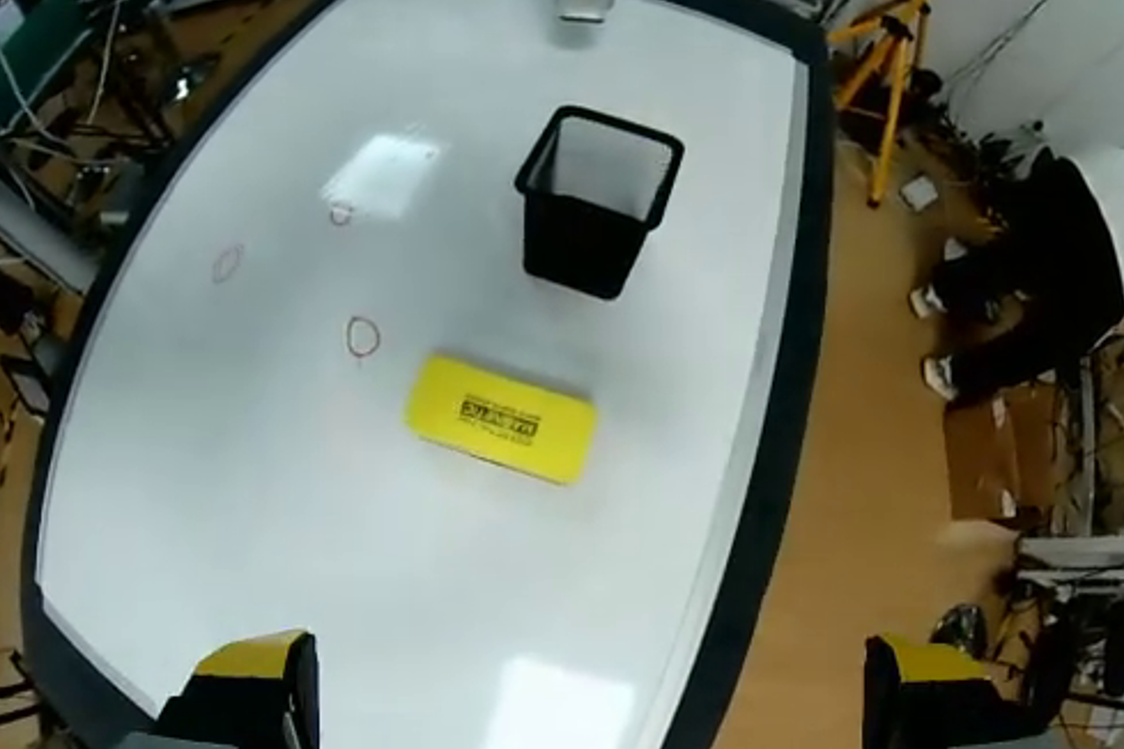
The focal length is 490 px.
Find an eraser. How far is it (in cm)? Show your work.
Position in the image: (502, 417)
Opposite edges: (412, 391), (589, 447)
Span in the image = sqrt((589 - 412)^2 + (447 - 391)^2) = 186 px
Actual span: about 11.0 cm
Distance = focal length * actual span / span in the image = 490 * 11.0 / 186 = 29.0 cm
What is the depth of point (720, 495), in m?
0.310
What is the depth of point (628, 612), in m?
0.291
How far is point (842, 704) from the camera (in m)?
1.069
